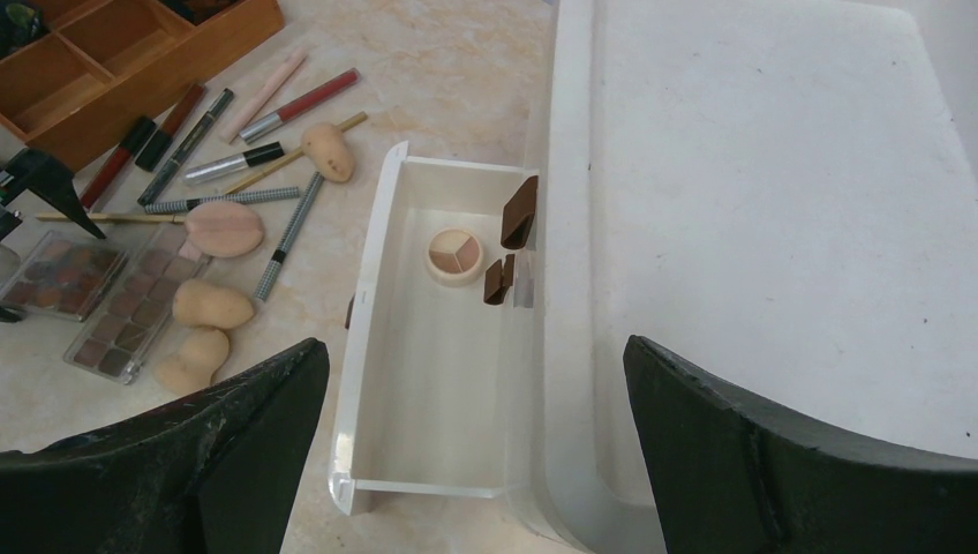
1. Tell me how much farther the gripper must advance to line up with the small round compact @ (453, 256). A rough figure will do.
Something like 20cm.
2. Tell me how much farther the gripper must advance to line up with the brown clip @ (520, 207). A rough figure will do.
Something like 9cm.
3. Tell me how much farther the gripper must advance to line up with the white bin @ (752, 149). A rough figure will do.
Something like 9cm.
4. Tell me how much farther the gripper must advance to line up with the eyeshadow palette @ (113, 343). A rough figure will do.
Something like 13cm.
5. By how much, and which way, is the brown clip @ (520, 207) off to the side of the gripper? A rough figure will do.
Around 2cm to the right.
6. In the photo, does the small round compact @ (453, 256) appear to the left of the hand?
yes
